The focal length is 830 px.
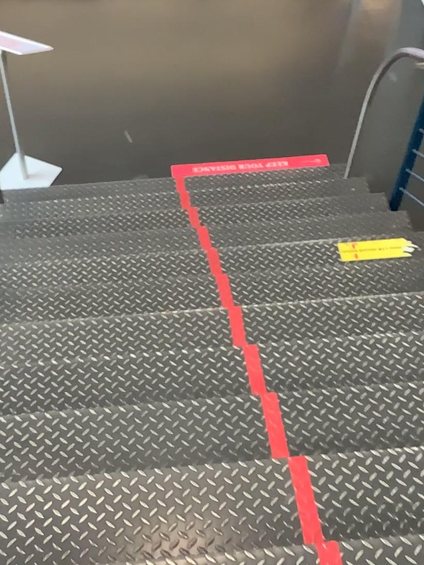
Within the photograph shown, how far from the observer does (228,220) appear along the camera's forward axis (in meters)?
4.22

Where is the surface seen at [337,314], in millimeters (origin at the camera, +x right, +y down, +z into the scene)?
(468, 118, 3122)

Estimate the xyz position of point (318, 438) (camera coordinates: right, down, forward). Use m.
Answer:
(0.30, 0.44, 2.34)

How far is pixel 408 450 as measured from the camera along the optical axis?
7.50 ft

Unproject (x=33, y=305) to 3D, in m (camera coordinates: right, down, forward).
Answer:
(-0.71, 0.09, 3.29)

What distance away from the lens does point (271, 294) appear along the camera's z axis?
129 inches

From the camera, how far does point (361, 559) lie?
1.87 m

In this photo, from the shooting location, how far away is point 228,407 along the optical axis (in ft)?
8.27

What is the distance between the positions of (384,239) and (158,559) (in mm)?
2322

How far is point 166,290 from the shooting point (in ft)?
11.2

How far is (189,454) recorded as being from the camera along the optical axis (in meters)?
2.30

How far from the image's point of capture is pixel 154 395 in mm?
2601

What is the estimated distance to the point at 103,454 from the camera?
2.31 m
